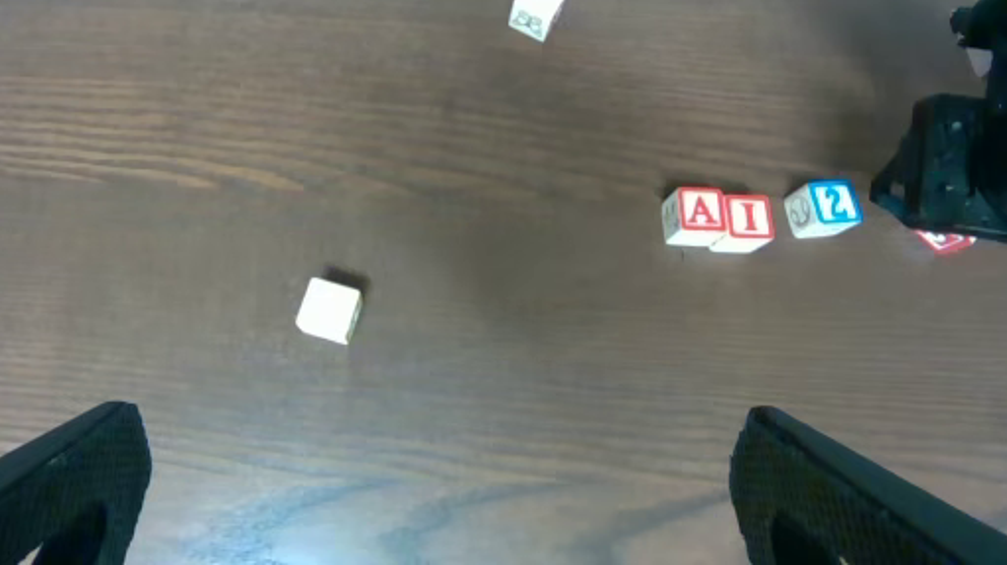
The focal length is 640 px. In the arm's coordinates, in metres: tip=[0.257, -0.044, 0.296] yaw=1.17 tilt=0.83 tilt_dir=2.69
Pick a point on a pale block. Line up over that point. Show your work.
Pale block: pixel (335, 300)
Where the gripper would land: (404, 453)
Offset right in the picture ≈ -0.043 m
Offset up in the picture ≈ 0.085 m
Picture right, in the arm's axes = (cos(yaw), sin(yaw)) = (cos(1.17), sin(1.17)) = (0.390, 0.921)
Picture up, in the arm's axes = (-sin(yaw), cos(yaw)) = (-0.921, 0.390)
Move = offset right × picture right + offset up × picture up = -0.043 × (0.390, 0.921) + 0.085 × (-0.921, 0.390) = (-0.095, -0.006) m
Goal = tip + move = (0.257, -0.044) + (-0.095, -0.006) = (0.162, -0.050) m
Distance to move = √((-0.095)² + (-0.006)²) = 0.095 m
Lined up before moving (within 0.02 m)? 0.095 ≥ 0.02, so no
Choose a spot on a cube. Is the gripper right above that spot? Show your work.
Cube: pixel (820, 207)
Where the gripper would land: (404, 453)
Offset right in the picture ≈ 0.266 m
Offset up in the picture ≈ 0.150 m
Picture right, in the arm's axes = (cos(yaw), sin(yaw)) = (cos(1.17), sin(1.17)) = (0.390, 0.921)
Picture up, in the arm's axes = (-sin(yaw), cos(yaw)) = (-0.921, 0.390)
Move = offset right × picture right + offset up × picture up = 0.266 × (0.390, 0.921) + 0.150 × (-0.921, 0.390) = (-0.034, 0.303) m
Goal = tip + move = (0.257, -0.044) + (-0.034, 0.303) = (0.223, 0.259) m
Distance to move = √((-0.034)² + 0.303²) = 0.305 m
Lined up (within 0.02 m)? 0.305 ≥ 0.02, so no
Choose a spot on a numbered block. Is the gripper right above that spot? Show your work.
Numbered block: pixel (694, 223)
Where the gripper would land: (404, 453)
Offset right in the picture ≈ 0.181 m
Offset up in the picture ≈ 0.137 m
Picture right, in the arm's axes = (cos(yaw), sin(yaw)) = (cos(1.17), sin(1.17)) = (0.390, 0.921)
Picture up, in the arm's axes = (-sin(yaw), cos(yaw)) = (-0.921, 0.390)
Move = offset right × picture right + offset up × picture up = 0.181 × (0.390, 0.921) + 0.137 × (-0.921, 0.390) = (-0.056, 0.220) m
Goal = tip + move = (0.257, -0.044) + (-0.056, 0.220) = (0.201, 0.176) m
Distance to move = √((-0.056)² + 0.220²) = 0.227 m
Lined up (within 0.02 m)? 0.227 ≥ 0.02, so no
